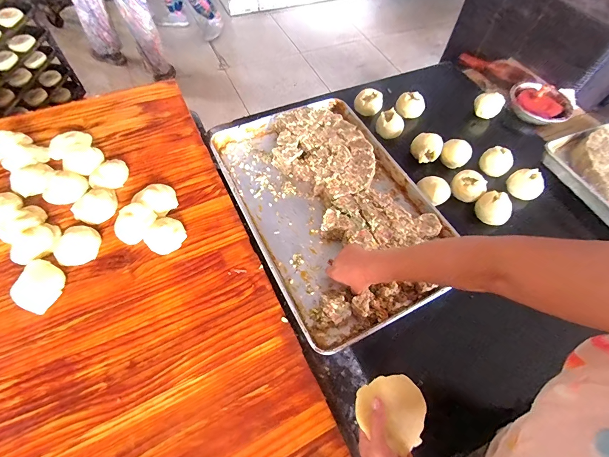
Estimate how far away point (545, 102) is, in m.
0.97
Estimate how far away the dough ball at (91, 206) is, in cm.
65.9
